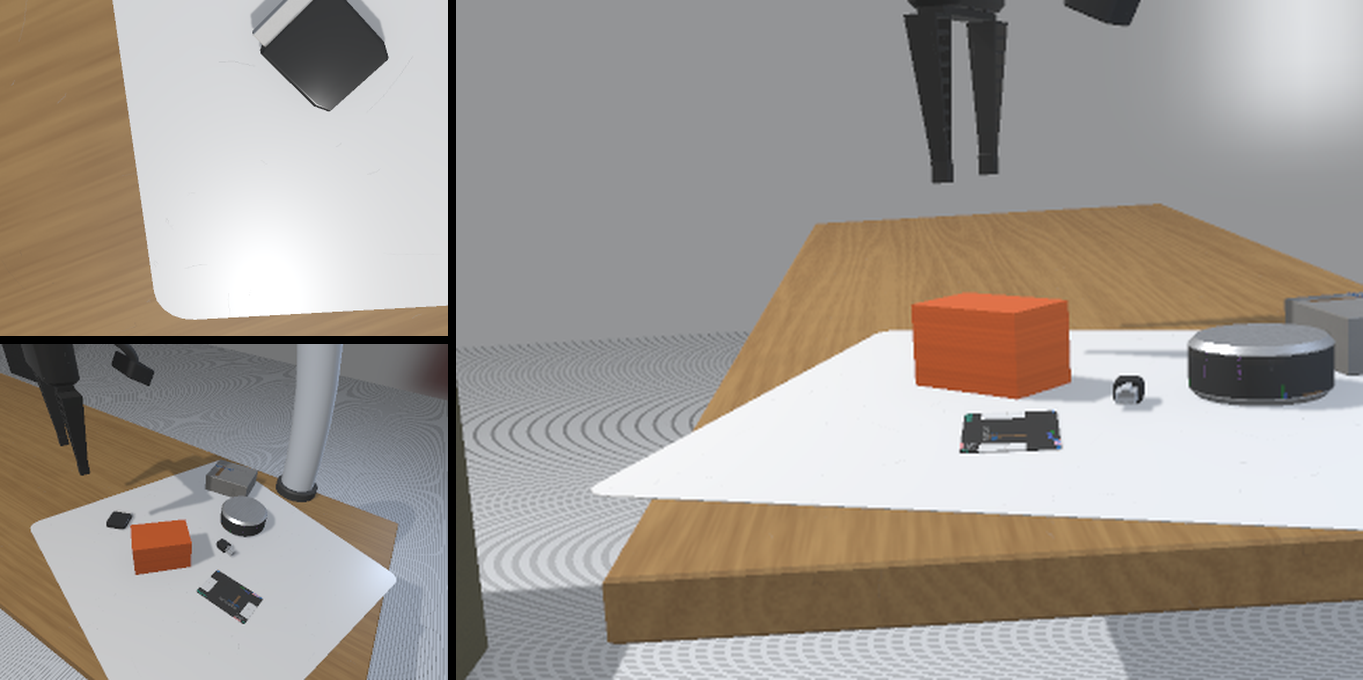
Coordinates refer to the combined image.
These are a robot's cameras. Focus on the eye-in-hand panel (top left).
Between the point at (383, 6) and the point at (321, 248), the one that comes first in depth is the point at (383, 6).
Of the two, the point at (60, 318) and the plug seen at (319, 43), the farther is the point at (60, 318).
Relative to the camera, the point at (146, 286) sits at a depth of 28.5 centimetres.
